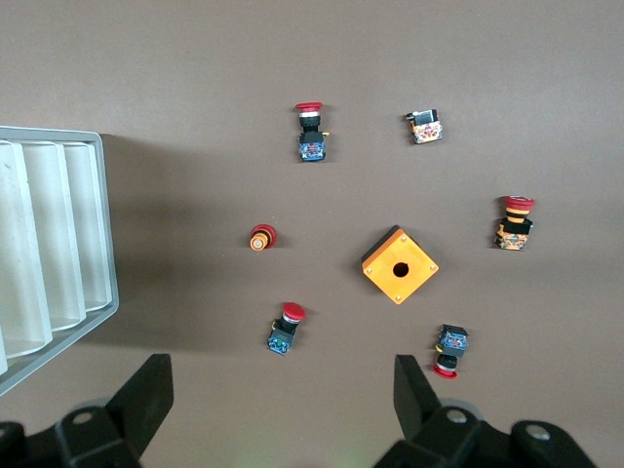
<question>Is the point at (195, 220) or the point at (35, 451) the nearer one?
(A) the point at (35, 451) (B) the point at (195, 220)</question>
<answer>A</answer>
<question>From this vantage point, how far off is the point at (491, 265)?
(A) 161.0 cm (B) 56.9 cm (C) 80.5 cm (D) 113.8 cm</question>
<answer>B</answer>
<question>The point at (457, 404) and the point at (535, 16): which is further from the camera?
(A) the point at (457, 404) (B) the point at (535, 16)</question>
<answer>A</answer>
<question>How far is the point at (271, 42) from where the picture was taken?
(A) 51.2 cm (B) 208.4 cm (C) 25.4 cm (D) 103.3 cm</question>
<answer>A</answer>
